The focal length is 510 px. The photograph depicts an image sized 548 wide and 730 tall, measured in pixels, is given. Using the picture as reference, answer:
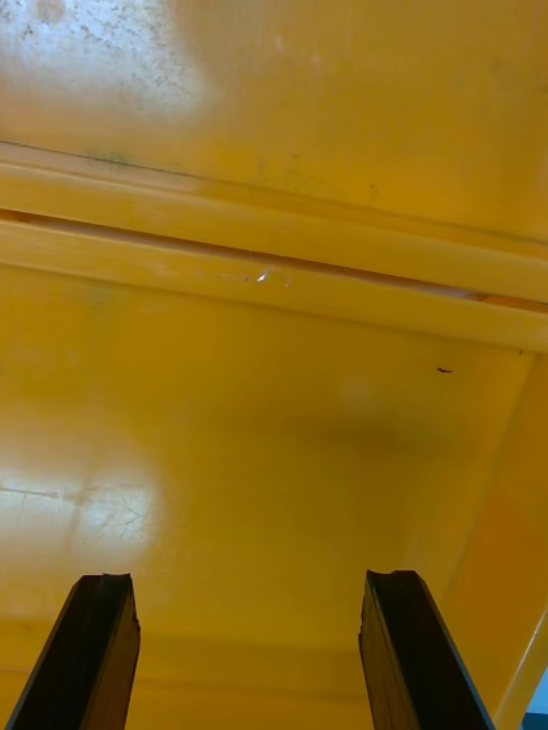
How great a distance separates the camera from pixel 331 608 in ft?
1.054

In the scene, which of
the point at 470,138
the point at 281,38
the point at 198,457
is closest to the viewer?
the point at 281,38

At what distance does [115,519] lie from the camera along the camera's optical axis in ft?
0.933

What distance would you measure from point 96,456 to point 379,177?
19.8 centimetres

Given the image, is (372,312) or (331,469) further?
(331,469)

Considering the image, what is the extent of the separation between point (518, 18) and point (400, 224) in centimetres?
9.6

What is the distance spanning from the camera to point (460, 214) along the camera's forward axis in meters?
0.241

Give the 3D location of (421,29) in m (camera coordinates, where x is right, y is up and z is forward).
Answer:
(0.062, 0.141, 0.211)

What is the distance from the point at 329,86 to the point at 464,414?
0.177 metres

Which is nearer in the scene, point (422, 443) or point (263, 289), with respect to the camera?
point (263, 289)

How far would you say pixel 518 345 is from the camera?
196mm

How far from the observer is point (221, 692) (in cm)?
33.6

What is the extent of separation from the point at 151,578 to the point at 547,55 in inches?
13.07

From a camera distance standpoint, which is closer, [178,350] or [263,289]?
[263,289]

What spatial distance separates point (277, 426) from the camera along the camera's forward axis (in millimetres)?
272

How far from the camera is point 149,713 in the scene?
315 millimetres

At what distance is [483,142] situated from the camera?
0.230 metres

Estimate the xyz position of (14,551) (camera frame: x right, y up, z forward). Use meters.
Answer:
(-0.148, -0.106, 0.287)

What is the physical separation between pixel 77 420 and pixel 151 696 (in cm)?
19.2

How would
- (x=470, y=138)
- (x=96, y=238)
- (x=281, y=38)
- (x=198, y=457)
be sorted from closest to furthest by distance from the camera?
1. (x=96, y=238)
2. (x=281, y=38)
3. (x=470, y=138)
4. (x=198, y=457)

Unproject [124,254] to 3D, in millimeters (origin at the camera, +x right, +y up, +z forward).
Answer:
(-51, 38, 170)

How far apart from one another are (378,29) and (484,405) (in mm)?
189

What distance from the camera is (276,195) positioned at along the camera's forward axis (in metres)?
0.229
